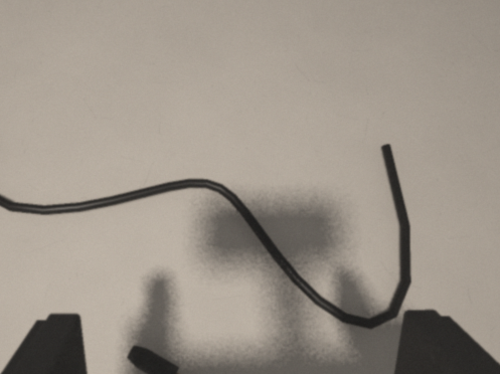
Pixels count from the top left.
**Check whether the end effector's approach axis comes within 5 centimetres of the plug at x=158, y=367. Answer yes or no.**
no

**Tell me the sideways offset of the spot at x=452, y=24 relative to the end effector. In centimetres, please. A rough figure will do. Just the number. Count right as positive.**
19

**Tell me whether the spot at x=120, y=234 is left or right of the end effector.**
left

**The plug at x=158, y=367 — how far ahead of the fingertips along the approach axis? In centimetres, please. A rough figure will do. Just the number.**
8

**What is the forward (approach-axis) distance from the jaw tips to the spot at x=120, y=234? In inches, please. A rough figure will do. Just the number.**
5

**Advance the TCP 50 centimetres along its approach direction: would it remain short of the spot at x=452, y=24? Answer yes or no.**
no

